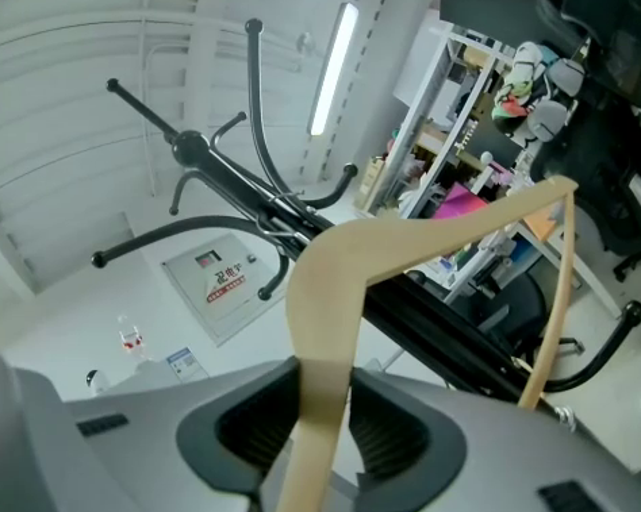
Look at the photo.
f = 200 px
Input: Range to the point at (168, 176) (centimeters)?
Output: 135.6 cm.
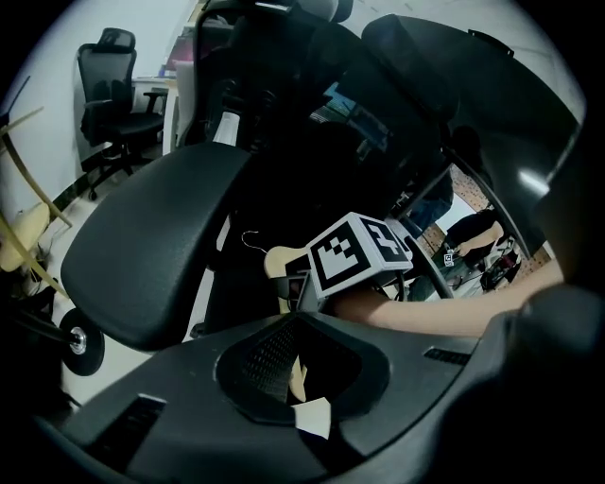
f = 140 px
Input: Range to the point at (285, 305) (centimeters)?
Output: 25.0 cm.
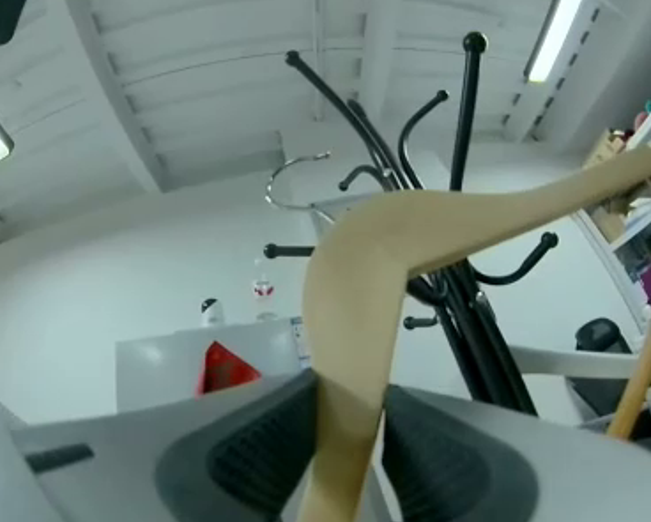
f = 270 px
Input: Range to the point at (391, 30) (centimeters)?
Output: 108.2 cm.
